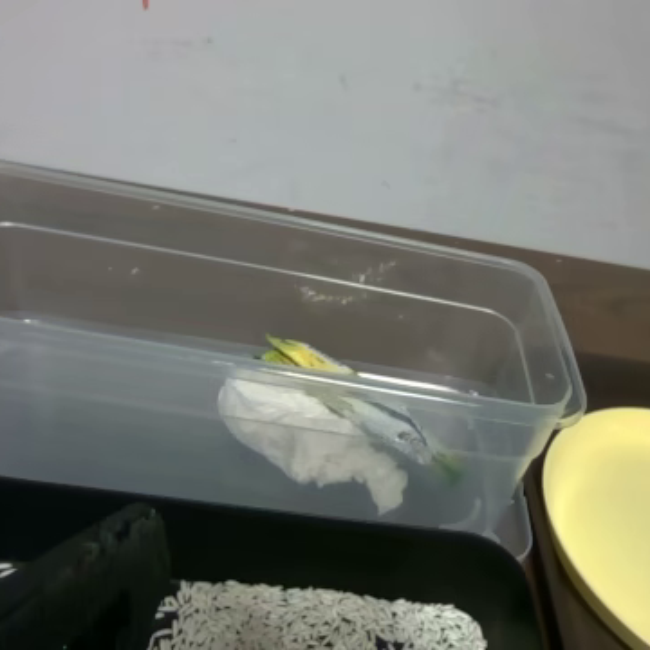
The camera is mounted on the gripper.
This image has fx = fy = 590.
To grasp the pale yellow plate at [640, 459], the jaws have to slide right.
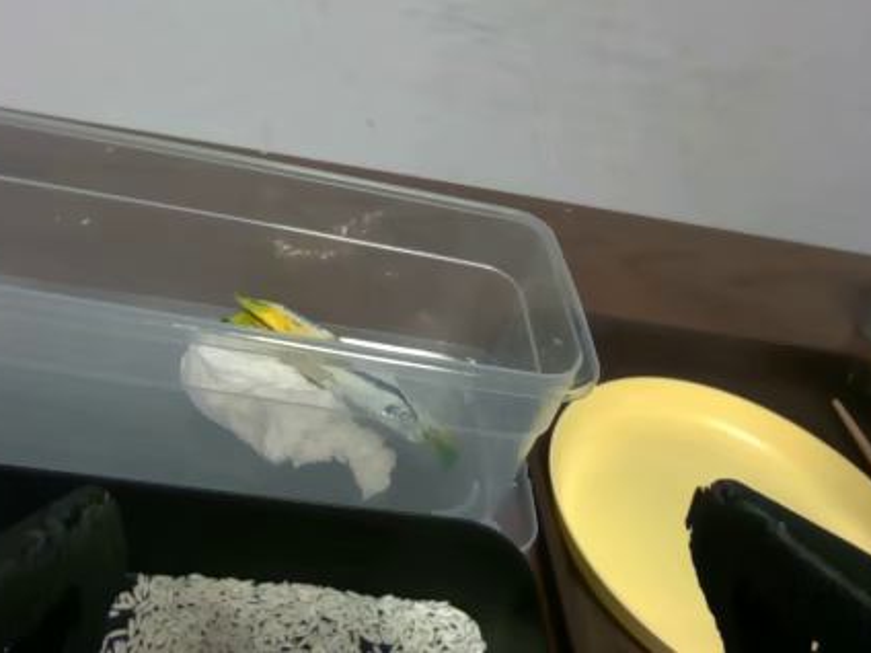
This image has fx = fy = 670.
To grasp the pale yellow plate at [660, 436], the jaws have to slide right.
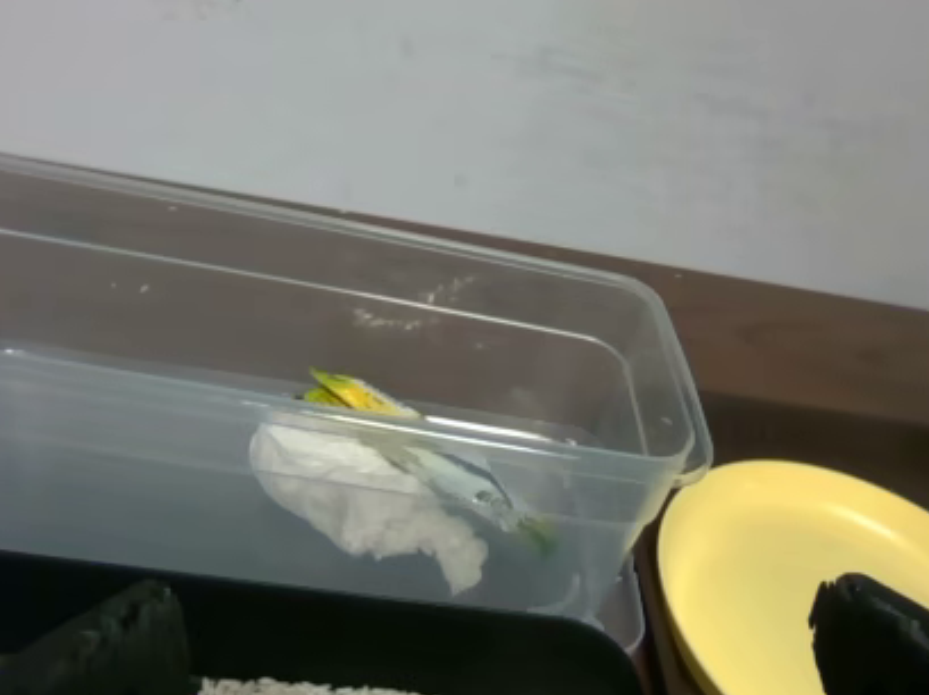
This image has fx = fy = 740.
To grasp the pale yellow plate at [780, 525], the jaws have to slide right.
